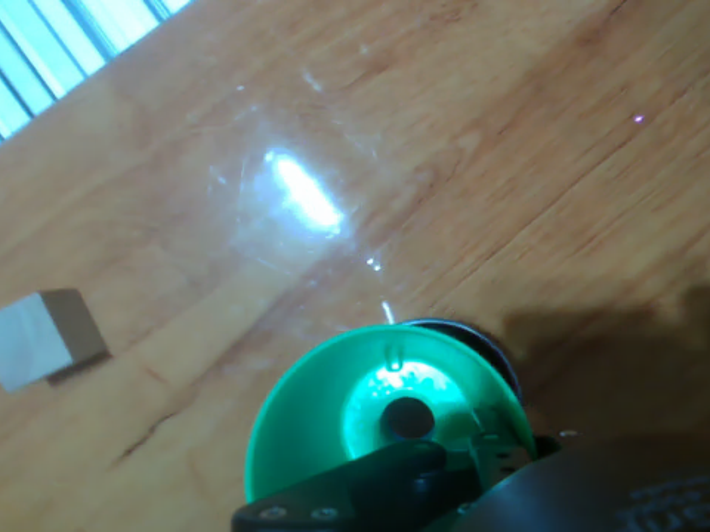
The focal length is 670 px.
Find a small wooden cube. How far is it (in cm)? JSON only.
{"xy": [37, 337], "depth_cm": 40.9}
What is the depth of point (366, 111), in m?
0.459
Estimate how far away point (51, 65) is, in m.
0.457
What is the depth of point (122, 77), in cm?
45.6
